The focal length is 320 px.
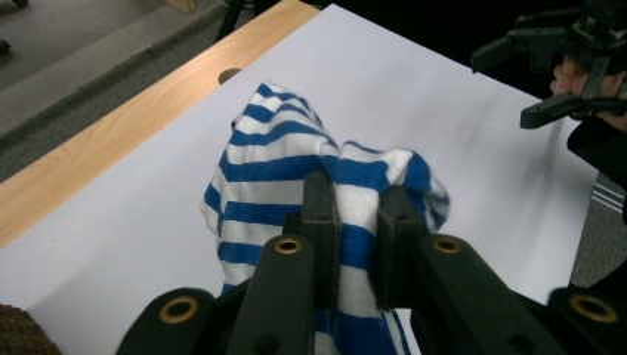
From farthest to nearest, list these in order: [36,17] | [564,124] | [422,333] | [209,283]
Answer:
[36,17] → [564,124] → [209,283] → [422,333]

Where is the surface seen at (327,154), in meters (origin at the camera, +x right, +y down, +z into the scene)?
(0.004, -0.007, 0.102)

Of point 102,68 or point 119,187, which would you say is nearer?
point 119,187

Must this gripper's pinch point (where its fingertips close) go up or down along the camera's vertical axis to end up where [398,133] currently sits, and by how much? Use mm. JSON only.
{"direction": "up", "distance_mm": 68}

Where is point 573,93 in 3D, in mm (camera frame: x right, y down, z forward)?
(237, -77, 291)

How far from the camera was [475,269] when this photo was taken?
0.208 ft

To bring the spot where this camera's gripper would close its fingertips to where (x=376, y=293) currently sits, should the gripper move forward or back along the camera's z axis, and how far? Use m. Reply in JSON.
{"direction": "back", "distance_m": 0.028}

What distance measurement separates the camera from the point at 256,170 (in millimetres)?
130

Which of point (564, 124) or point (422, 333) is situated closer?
point (422, 333)

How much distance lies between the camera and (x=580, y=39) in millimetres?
284

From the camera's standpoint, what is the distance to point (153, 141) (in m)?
0.407

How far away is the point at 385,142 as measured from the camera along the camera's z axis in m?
0.433

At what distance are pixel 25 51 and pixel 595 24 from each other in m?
1.850

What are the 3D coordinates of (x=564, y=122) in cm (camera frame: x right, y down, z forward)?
(37.3, -8.3, 47.4)

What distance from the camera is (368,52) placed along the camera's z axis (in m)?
0.533

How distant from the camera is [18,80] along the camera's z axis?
125.0cm

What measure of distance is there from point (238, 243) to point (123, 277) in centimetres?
24.8

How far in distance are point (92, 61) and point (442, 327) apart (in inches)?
65.99

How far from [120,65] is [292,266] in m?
1.582

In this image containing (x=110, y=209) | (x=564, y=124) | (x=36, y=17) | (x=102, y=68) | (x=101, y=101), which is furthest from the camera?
(x=36, y=17)

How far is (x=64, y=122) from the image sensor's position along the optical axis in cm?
116.3

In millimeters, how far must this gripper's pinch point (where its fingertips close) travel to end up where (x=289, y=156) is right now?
25

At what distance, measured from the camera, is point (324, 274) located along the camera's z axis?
0.078m

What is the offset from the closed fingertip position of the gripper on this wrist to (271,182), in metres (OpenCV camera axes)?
(-0.026, -0.006, 0.013)

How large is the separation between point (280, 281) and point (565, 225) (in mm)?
445

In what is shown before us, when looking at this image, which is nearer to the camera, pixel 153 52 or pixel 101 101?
pixel 101 101

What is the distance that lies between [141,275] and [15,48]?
5.338 feet
